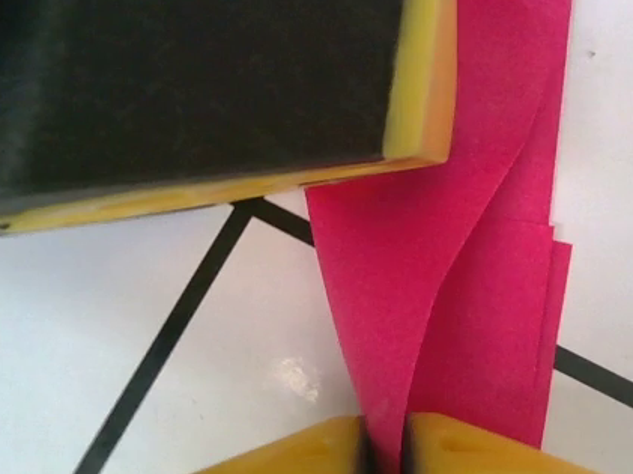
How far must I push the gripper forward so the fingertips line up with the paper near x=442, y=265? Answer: about 0.8 in
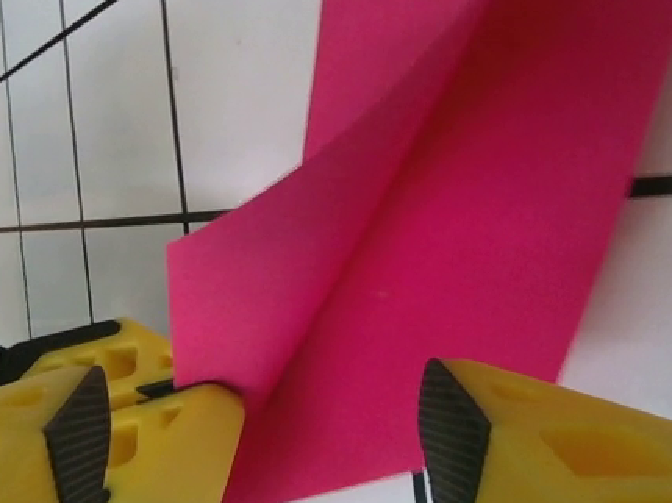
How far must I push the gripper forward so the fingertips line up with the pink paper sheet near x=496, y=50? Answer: about 2.5 in
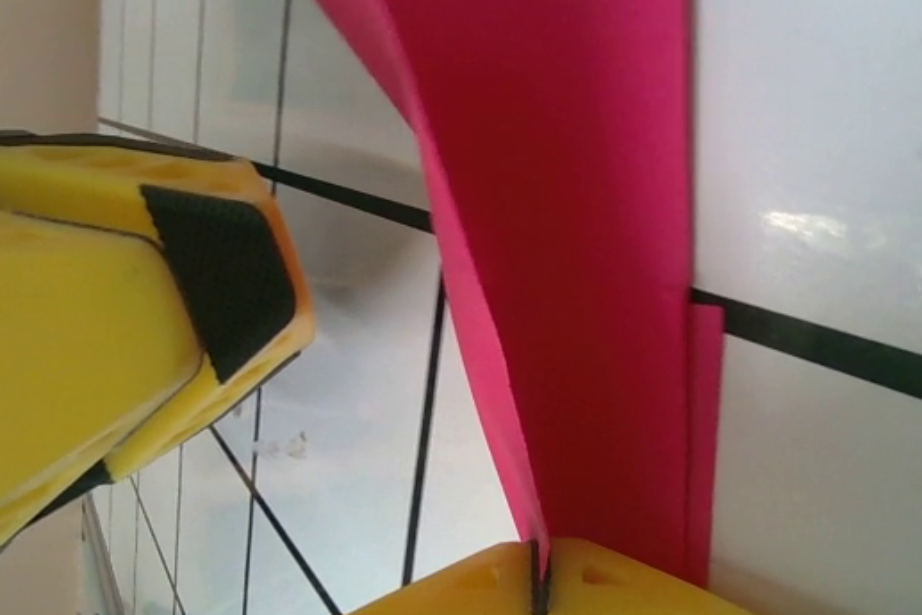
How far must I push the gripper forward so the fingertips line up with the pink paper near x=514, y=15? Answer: about 1.4 in
